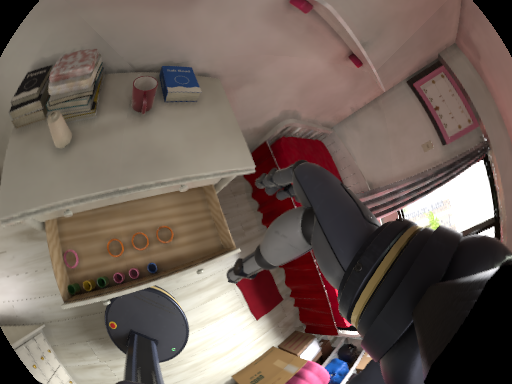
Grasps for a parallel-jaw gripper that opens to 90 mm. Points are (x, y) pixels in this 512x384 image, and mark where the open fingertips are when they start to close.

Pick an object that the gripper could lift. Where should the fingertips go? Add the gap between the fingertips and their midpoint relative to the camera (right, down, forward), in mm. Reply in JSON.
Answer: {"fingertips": [[47, 131], [66, 116]], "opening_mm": 66, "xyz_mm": [-486, -166, 196]}

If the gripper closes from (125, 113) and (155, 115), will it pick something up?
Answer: No

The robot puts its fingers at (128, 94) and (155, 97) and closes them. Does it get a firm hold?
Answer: Yes

